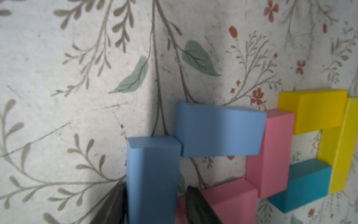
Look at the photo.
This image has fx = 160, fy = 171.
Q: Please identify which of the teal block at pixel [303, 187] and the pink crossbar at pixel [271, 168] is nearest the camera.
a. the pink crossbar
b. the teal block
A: a. the pink crossbar
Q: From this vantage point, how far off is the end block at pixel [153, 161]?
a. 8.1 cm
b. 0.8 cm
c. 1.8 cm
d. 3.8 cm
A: a. 8.1 cm
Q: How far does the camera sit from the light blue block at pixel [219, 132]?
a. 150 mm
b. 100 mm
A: b. 100 mm
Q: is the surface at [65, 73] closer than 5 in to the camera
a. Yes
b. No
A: a. Yes
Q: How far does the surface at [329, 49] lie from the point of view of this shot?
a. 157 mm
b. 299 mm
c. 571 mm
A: a. 157 mm
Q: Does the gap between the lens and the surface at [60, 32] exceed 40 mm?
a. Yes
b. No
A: a. Yes
